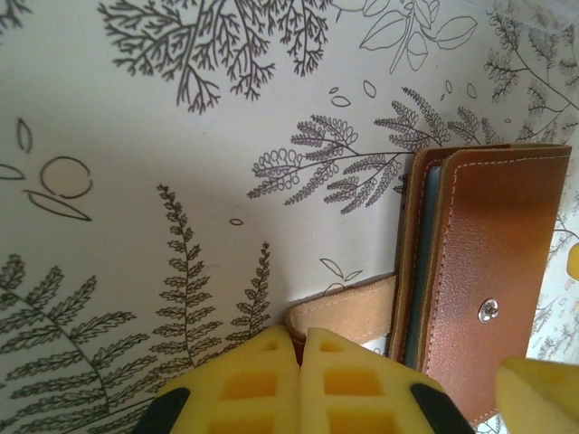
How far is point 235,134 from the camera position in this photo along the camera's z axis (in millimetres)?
75

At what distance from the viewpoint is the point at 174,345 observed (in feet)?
0.258

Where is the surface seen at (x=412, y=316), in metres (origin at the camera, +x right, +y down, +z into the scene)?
(0.038, 0.032, 0.113)

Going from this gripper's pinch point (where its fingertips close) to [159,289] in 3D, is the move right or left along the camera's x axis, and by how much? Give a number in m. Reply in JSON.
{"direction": "left", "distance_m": 0.030}

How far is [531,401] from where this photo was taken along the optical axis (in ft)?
0.257

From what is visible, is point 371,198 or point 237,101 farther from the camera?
point 371,198

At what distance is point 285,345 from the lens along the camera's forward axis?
81mm

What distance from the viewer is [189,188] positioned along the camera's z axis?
0.236 ft

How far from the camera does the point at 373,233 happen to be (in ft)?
0.351

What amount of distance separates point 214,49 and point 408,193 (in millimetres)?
68

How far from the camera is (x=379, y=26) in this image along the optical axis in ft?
0.291

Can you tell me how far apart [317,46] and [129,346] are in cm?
7.8

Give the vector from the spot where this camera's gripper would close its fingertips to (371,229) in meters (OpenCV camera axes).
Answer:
(0.022, -0.031, 0.012)

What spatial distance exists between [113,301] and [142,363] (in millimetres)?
17

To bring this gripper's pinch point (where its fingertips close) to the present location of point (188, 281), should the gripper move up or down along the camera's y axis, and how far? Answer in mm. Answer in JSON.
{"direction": "up", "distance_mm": 20}

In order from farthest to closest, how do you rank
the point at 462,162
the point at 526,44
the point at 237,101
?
1. the point at 526,44
2. the point at 462,162
3. the point at 237,101

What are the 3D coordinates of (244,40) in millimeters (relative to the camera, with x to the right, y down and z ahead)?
(-10, -36, 70)

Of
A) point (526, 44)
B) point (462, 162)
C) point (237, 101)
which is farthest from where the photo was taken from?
point (526, 44)

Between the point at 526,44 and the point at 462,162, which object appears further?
the point at 526,44

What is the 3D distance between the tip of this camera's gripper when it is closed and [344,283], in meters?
0.023

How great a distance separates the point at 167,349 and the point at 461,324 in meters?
0.092

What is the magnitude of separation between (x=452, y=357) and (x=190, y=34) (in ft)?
0.397

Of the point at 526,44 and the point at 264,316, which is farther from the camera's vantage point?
the point at 526,44

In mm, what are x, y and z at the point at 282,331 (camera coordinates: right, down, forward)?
(-2, 29, 89)

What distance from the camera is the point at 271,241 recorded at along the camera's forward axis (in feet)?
0.284

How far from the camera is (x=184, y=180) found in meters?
0.071
